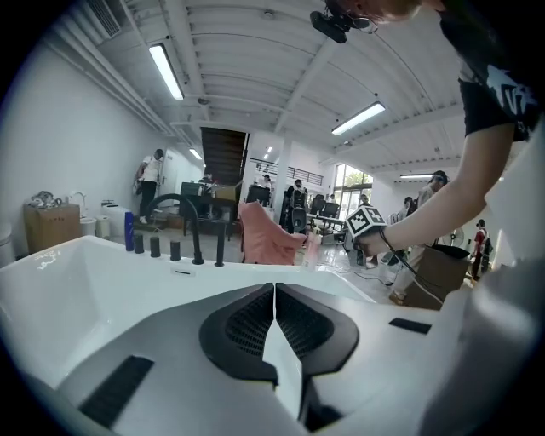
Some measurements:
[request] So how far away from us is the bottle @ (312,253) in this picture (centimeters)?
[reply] Around 60cm.
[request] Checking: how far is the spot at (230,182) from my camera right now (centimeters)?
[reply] Around 407cm.
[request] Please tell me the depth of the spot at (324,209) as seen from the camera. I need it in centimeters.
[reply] Around 403cm.
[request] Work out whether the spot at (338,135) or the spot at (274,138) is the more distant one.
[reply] The spot at (274,138).
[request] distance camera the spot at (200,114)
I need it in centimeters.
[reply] Around 240cm.
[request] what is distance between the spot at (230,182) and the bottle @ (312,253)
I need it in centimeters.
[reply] Around 407cm.
